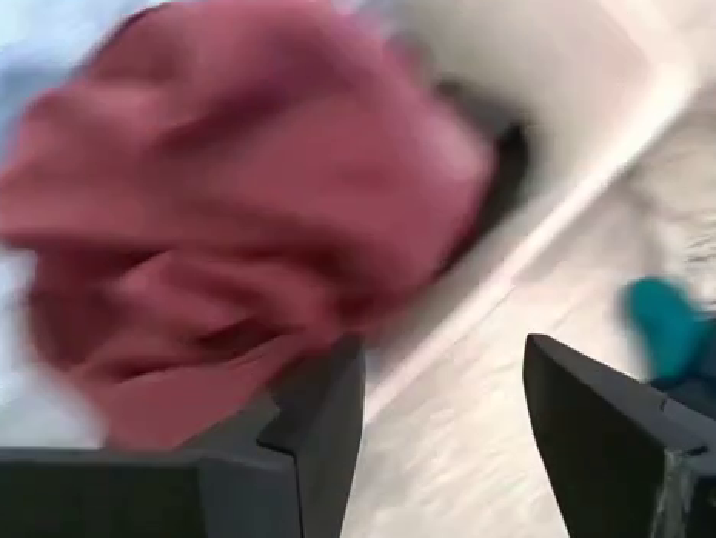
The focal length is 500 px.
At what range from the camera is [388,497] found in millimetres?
340

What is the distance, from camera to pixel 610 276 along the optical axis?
40.5 centimetres

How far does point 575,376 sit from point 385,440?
294 millimetres

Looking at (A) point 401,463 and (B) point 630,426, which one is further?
(A) point 401,463

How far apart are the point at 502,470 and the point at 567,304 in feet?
0.462

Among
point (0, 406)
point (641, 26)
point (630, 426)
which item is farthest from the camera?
point (0, 406)

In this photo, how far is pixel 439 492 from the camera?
0.343m

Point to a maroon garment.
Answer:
(228, 190)

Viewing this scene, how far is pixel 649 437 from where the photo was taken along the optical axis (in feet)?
0.196

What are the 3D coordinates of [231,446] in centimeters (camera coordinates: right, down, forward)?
(-1.6, 2.2, 6.2)

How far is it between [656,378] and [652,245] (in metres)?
0.115

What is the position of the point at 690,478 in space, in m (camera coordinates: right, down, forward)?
(0.036, 0.023, 0.052)

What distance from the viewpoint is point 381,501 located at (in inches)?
13.35

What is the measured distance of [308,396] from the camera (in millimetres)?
76

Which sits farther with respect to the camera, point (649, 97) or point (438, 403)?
point (438, 403)

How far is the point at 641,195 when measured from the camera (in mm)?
431

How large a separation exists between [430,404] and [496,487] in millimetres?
73

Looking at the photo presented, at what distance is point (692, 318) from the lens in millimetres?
368
